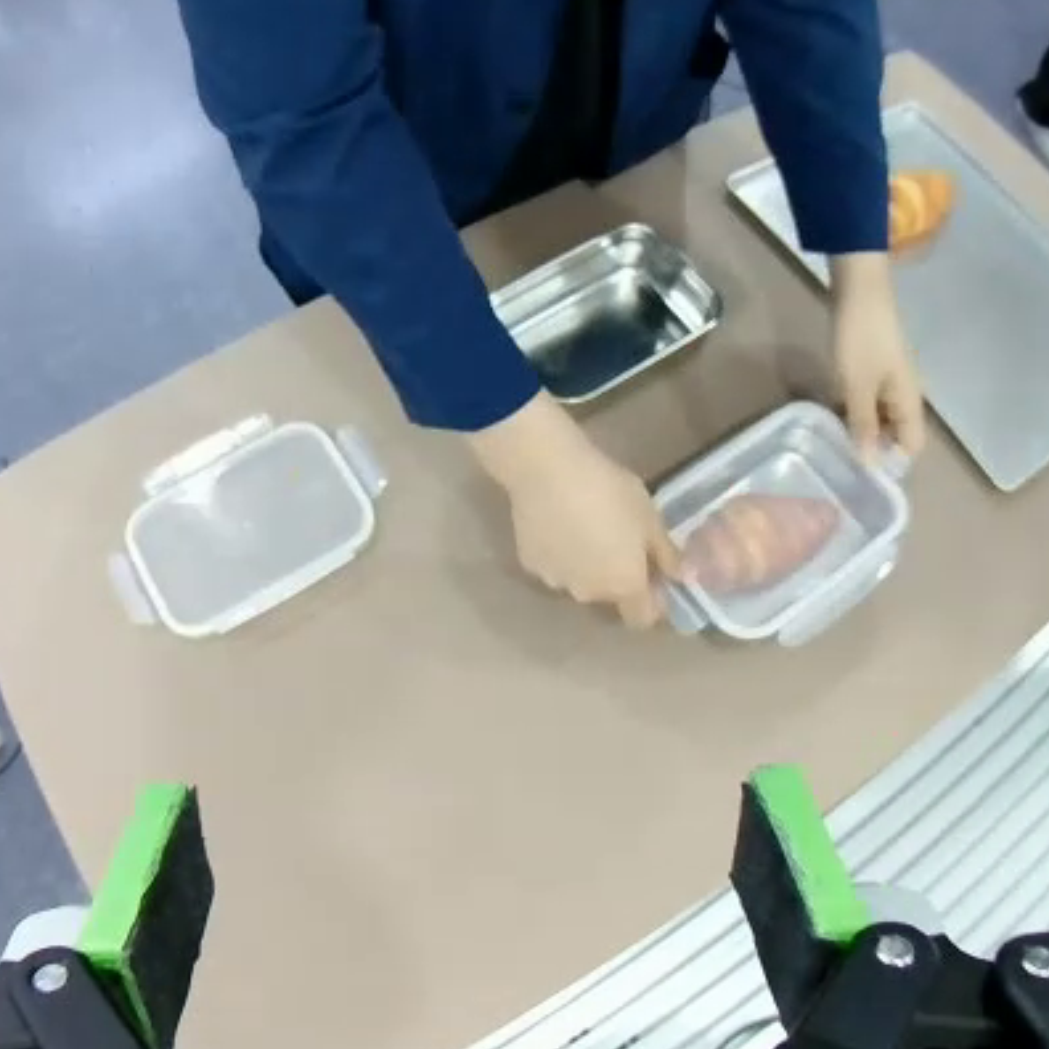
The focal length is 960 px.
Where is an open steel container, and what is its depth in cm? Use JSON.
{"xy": [607, 311], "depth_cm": 83.8}
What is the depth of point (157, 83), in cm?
224.1
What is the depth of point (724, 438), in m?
0.784
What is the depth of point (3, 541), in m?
0.753
